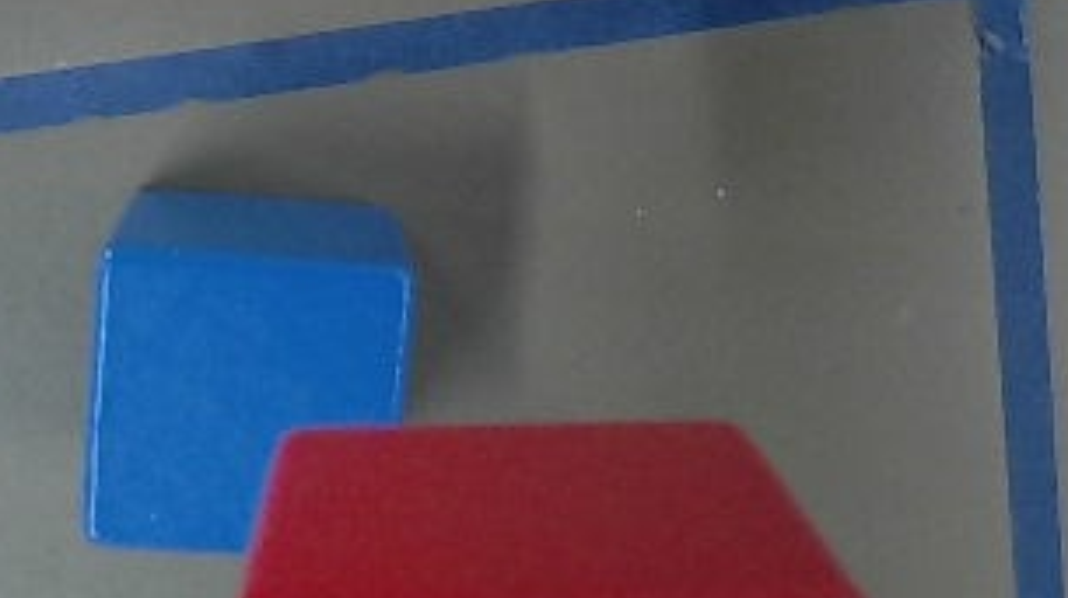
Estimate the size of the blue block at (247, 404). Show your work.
Actual size ≈ 6.2 cm
Endpoints: (237, 550), (262, 198)
Size in the image = √((262 - 237)² + (550 - 198)²) = 353 px
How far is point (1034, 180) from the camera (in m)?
0.308
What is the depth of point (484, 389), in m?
0.308
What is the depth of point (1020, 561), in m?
0.322
